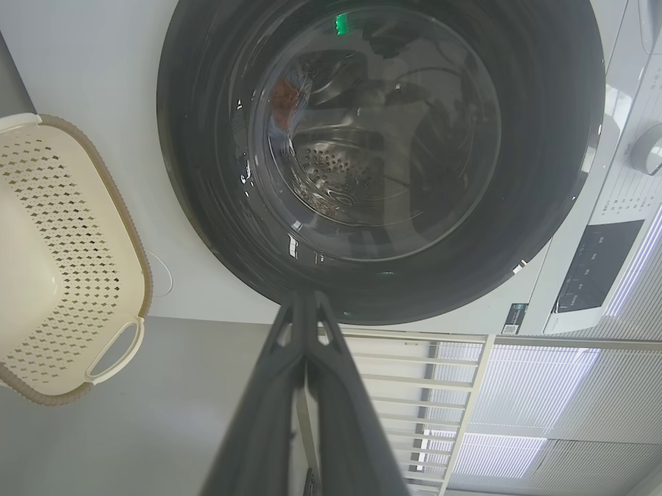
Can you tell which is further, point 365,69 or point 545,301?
point 545,301

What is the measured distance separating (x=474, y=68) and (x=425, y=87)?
0.163 ft

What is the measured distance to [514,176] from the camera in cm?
35.7

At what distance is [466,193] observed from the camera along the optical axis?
0.393 metres

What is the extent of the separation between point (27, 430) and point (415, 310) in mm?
527

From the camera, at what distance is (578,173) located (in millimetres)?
322

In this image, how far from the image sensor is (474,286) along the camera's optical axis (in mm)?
417

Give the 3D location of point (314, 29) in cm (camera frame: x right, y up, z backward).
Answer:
(-1.6, 21.5, -32.0)

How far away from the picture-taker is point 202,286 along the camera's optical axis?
1.702ft

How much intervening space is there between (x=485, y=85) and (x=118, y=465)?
2.605 feet

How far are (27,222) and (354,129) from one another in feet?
1.413

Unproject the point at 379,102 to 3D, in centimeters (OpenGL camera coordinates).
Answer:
(5.4, 16.2, -37.3)

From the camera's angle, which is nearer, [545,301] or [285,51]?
[285,51]

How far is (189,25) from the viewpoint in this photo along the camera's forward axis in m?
0.289

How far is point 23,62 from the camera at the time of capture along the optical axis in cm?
35.2

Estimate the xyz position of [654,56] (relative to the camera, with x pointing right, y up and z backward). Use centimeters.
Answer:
(28.5, 16.9, -28.8)

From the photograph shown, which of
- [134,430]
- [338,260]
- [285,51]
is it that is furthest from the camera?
[134,430]

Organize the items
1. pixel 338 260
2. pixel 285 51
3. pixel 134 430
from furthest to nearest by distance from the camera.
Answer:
pixel 134 430
pixel 338 260
pixel 285 51

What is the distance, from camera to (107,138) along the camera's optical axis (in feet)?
1.291

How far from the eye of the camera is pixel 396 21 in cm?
31.1

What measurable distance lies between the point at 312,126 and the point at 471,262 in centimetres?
24.8

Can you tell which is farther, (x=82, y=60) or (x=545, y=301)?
(x=545, y=301)

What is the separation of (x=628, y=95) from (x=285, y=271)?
39.5 cm
